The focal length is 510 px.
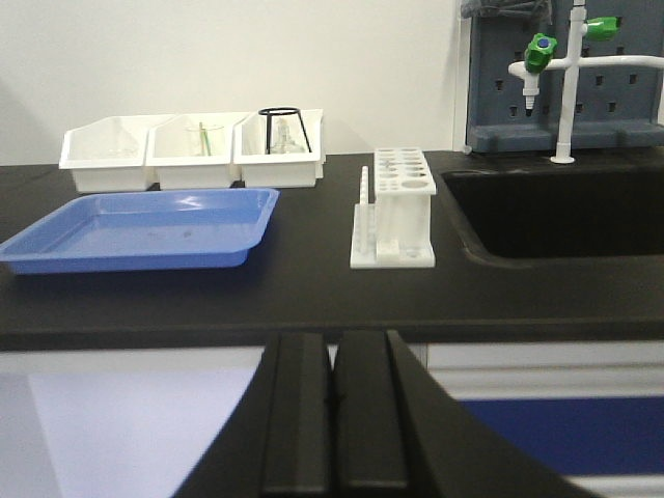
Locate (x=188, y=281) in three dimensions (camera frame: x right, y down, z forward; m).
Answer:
(-0.170, 0.054, 0.601)

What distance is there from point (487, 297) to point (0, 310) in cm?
51.9

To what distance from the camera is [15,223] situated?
829 mm

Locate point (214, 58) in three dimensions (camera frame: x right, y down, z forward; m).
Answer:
(-0.262, -0.386, 1.130)

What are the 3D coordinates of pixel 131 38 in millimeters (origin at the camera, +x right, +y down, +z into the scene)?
(-440, -427, 1126)

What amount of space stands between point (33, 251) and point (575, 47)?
93.8cm

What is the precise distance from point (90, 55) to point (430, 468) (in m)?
1.278

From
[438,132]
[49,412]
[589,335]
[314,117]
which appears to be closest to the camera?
[589,335]

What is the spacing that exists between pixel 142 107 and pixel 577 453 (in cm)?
106.7

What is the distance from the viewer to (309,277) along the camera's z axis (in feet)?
1.963

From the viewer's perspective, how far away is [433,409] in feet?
0.291

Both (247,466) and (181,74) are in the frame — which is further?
(181,74)

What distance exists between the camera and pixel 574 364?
1.737ft

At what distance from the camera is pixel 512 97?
109.9cm

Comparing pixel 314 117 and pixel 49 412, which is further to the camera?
pixel 314 117

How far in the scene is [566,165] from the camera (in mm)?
991

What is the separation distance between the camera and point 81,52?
44.97 inches

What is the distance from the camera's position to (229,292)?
573 mm

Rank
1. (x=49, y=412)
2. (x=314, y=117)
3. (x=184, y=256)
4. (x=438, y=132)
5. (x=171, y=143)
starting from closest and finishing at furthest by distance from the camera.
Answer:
(x=184, y=256) < (x=49, y=412) < (x=171, y=143) < (x=314, y=117) < (x=438, y=132)

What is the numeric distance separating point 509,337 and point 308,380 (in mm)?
443

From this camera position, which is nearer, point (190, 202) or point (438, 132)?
point (190, 202)

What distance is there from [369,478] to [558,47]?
45.55 inches

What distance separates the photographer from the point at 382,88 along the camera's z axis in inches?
44.67
